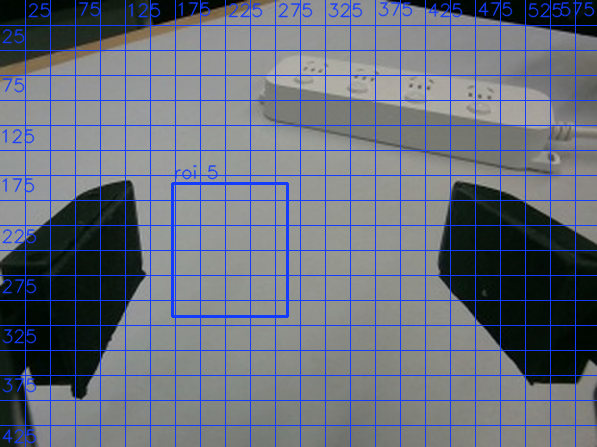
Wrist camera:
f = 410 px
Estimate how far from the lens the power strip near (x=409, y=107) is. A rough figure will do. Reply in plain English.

Along the camera's viewing axis, the power strip near (x=409, y=107) is 29 cm out.

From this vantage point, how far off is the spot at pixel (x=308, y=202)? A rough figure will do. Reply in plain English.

The picture puts the spot at pixel (x=308, y=202) at a depth of 26 cm.

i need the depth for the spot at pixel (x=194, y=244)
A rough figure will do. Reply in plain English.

The spot at pixel (x=194, y=244) is at a depth of 23 cm.

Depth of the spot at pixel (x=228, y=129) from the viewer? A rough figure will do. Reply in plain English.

From the viewpoint of this photo, the spot at pixel (x=228, y=129) is 33 cm away.

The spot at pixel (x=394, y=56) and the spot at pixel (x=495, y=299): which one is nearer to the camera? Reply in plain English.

Measured from the camera, the closer of the spot at pixel (x=394, y=56) and the spot at pixel (x=495, y=299) is the spot at pixel (x=495, y=299).

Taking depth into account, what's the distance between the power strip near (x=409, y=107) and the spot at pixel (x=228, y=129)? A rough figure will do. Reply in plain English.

The real-world distance between the power strip near (x=409, y=107) and the spot at pixel (x=228, y=129) is approximately 14 cm.

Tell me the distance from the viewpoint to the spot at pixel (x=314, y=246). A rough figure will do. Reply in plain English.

The distance between the lens and the spot at pixel (x=314, y=246) is 23 cm.

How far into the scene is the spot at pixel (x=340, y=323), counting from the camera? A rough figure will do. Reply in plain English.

The camera is separated from the spot at pixel (x=340, y=323) by 19 cm.

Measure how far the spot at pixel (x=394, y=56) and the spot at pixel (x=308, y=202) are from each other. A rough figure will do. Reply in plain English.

Between the spot at pixel (x=394, y=56) and the spot at pixel (x=308, y=202), the distance is 29 cm.

